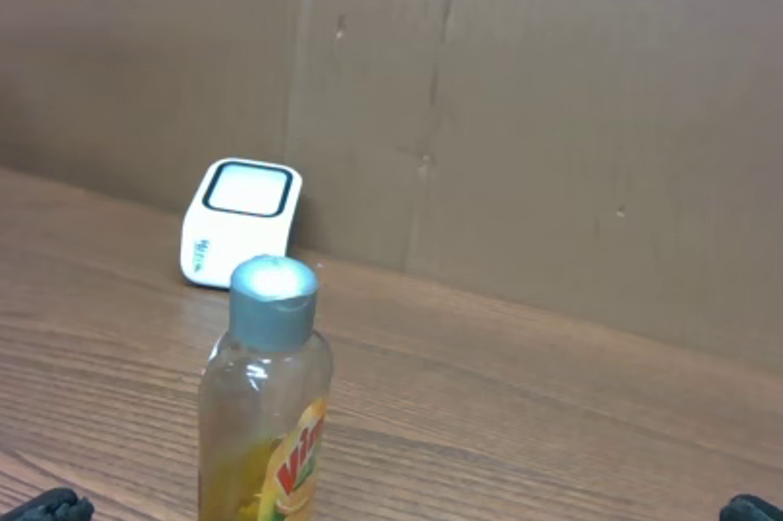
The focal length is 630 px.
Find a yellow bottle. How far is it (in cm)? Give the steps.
Pixel: (272, 362)
Edge pixels: (200, 439), (315, 452)
Size in the image = √((315 - 200)² + (452 - 439)²) = 116 px
True size ≈ 4.3 cm
Distance from the camera = focal length · true size / size in the image = 630 · 4.3 / 116 = 23.4 cm
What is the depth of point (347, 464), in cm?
38.0
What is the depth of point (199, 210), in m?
0.543
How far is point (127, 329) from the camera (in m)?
0.473
